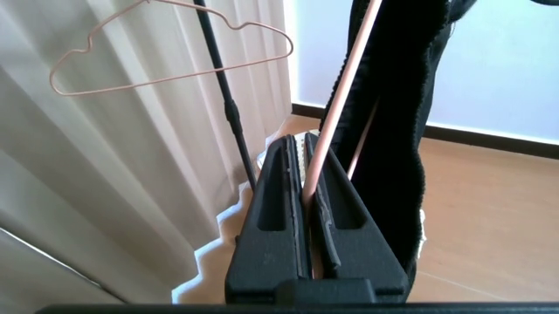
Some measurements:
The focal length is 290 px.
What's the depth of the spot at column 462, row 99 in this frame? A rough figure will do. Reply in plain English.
From where the picture was taken, the spot at column 462, row 99 is about 1.4 metres away.
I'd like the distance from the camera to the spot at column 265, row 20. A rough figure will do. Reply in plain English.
In this image, the depth of the spot at column 265, row 20 is roughly 1.3 metres.
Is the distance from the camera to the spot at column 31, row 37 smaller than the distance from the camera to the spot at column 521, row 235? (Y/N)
Y
